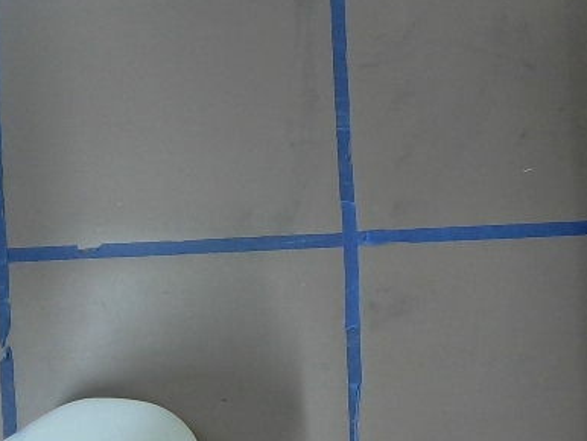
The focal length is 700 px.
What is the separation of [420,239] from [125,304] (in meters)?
0.21

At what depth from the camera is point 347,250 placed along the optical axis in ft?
1.60

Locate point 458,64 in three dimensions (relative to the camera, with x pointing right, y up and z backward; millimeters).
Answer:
(113, 107, -474)

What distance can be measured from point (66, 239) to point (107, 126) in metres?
0.08

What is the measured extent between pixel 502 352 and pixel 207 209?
0.748 ft

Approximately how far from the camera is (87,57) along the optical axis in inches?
19.33

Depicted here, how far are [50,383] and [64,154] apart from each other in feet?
0.53

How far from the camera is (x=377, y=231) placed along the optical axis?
19.08 inches

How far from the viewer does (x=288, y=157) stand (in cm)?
48.6

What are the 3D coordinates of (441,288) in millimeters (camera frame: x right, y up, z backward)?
(103, -47, -484)

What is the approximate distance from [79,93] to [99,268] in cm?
12.2

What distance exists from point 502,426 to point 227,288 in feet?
0.71

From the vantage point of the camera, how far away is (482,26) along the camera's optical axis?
47.2 centimetres

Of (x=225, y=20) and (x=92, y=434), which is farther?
(x=225, y=20)

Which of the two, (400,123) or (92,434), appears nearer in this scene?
(92,434)

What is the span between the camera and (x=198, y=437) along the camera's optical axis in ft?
1.65

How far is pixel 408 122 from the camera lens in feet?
1.57

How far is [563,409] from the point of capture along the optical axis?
1.581ft

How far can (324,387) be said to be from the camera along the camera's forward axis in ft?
1.62

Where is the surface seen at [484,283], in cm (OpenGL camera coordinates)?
(13.2, -4.4, -48.1)
